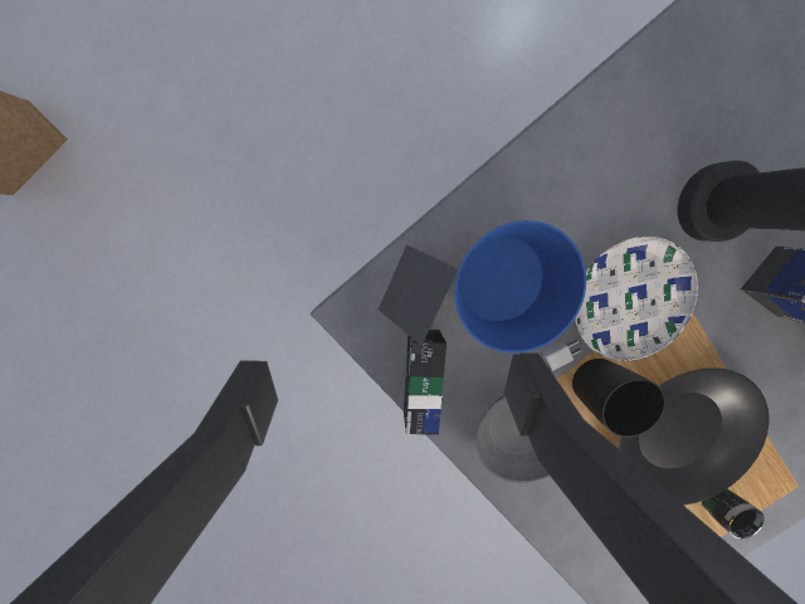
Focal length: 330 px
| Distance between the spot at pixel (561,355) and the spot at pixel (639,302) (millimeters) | 120 |
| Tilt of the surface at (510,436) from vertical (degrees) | 90 |
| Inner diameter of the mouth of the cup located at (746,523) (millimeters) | 48 |
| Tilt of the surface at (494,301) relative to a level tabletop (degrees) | 0 |
